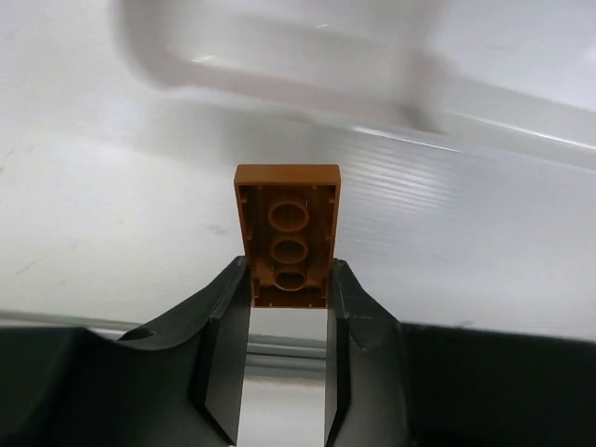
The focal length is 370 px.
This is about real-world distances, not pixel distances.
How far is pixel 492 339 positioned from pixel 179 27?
0.145 m

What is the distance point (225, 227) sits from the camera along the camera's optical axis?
0.191 m

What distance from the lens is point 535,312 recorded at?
0.252m

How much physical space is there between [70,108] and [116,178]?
0.035m

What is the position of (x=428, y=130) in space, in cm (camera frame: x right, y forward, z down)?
(6.0, 16.6, -4.4)

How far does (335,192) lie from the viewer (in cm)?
11.4

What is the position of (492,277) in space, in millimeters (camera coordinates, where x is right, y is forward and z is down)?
(122, 228, 32)

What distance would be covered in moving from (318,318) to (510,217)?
0.162 m

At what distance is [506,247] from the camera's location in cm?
21.3

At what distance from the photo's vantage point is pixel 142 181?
0.172 meters

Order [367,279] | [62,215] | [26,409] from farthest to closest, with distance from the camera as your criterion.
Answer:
[367,279] → [62,215] → [26,409]

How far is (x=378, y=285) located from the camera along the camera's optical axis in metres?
0.225

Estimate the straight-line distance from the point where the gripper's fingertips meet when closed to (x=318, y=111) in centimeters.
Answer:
6.9

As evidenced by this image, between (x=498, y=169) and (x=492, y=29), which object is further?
(x=498, y=169)

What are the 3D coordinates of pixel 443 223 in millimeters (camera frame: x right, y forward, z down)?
(79, 199, -2)

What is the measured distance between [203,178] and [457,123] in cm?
11.9

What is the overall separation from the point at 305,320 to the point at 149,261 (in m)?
0.144

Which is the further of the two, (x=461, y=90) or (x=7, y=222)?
(x=7, y=222)

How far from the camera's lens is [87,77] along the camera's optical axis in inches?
5.64

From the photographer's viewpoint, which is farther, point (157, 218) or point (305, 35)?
point (157, 218)

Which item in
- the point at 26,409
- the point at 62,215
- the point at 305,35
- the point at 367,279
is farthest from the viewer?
the point at 367,279

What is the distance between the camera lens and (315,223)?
12.8 cm

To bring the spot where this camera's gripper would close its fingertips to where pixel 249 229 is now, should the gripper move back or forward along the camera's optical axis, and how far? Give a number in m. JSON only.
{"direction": "back", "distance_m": 0.022}

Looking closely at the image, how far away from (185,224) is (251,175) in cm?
8.8

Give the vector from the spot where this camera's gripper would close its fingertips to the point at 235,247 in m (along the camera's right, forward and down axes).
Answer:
(-0.028, 0.050, -0.006)

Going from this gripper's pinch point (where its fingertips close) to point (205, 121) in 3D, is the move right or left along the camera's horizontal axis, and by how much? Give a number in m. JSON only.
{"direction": "left", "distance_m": 0.034}

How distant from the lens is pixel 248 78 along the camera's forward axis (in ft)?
0.483
